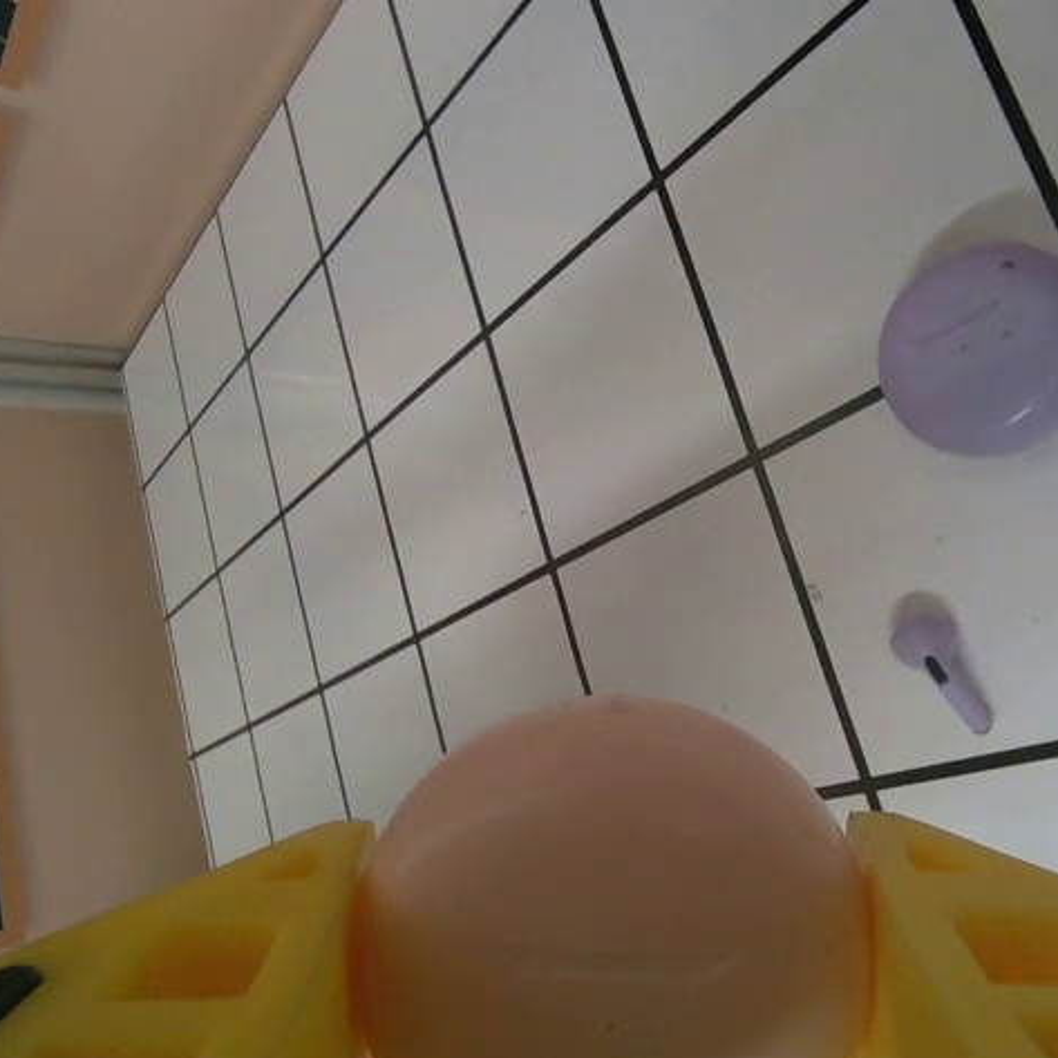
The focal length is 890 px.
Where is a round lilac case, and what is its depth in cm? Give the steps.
Location: (989, 345)
Edges: (935, 260), (1041, 436)
Apparent size = sqrt((1041 - 935)**2 + (436 - 260)**2) = 205 px
Real size ~ 4.8 cm
Depth = focal length * real size / apparent size = 890 * 4.8 / 205 = 20.8 cm
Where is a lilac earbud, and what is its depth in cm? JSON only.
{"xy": [945, 658], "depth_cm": 22.7}
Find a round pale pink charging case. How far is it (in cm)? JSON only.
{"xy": [613, 898], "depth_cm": 7.9}
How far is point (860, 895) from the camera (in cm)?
8.0
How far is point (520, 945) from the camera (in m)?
0.08
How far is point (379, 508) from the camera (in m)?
0.42
